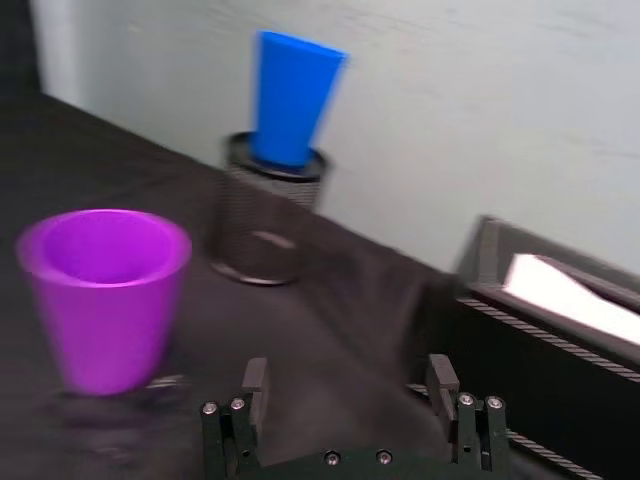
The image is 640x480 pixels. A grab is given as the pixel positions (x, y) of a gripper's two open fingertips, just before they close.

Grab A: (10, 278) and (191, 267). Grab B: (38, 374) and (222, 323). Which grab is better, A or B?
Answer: A

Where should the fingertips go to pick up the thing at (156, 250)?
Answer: [[3, 294], [200, 286]]

